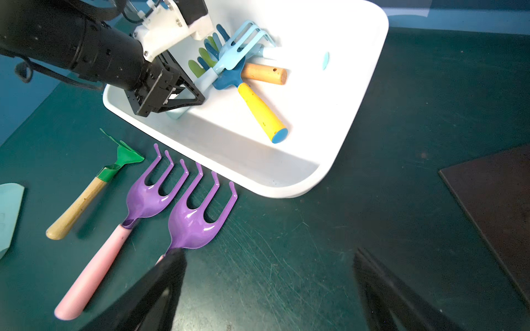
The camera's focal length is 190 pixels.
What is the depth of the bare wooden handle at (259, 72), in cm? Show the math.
Actual span ≈ 7.6 cm
Endpoints: (242, 69), (287, 77)
Apparent span = sqrt((287 - 242)^2 + (77 - 69)^2) = 46 px
Depth = focal length * actual span / apparent span = 190 * 7.6 / 46 = 31.4 cm
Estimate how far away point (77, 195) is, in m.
0.312
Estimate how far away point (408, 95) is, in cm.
24.2
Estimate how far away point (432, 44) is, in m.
0.264
